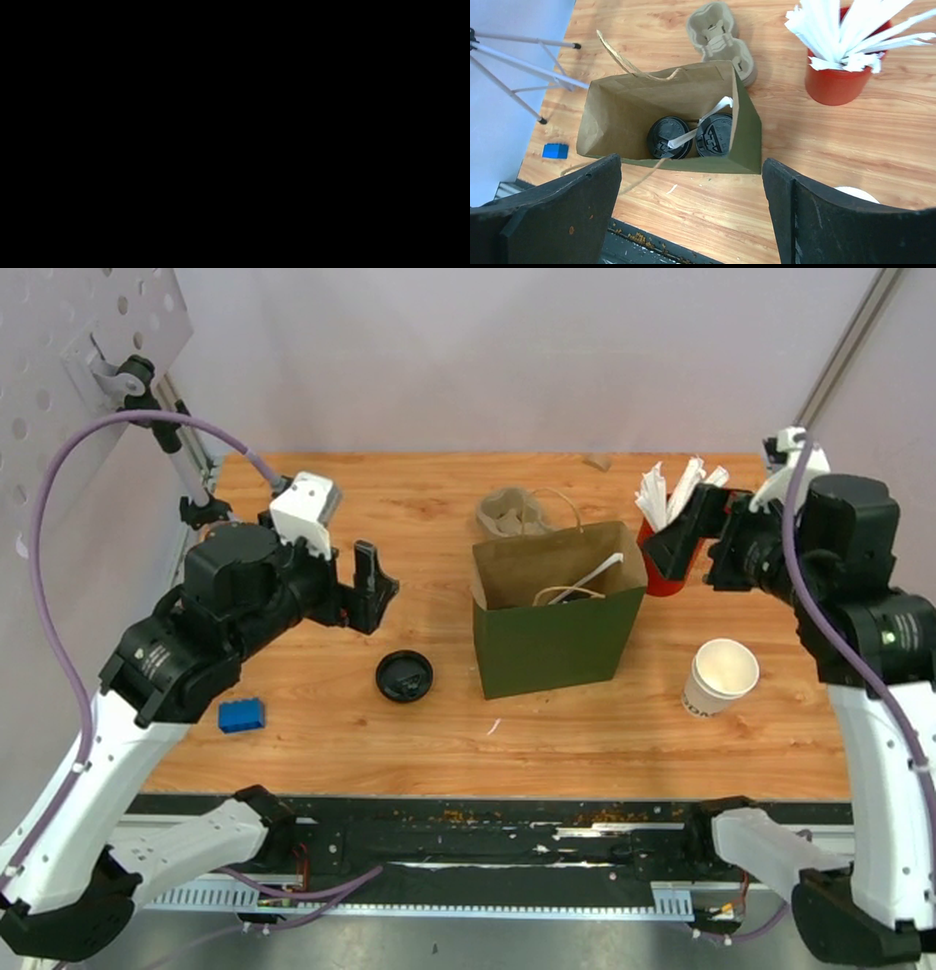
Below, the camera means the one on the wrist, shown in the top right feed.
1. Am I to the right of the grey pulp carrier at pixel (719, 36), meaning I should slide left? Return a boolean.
false
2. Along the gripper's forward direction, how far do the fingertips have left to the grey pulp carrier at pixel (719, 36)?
39.7 cm or so.
